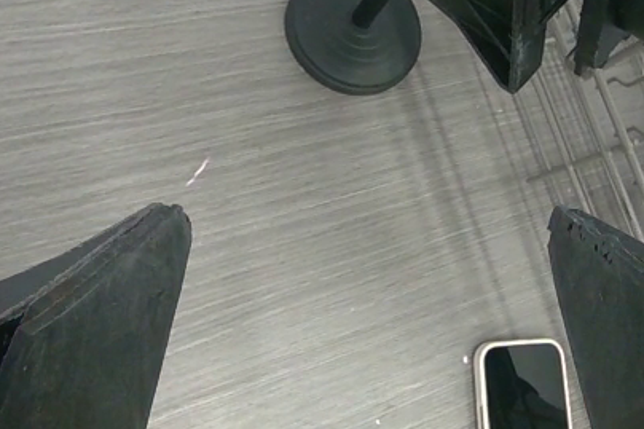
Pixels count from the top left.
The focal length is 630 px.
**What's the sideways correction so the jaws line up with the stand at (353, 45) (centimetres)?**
1.6 cm left

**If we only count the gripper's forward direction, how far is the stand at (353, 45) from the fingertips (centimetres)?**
Around 28.5 cm

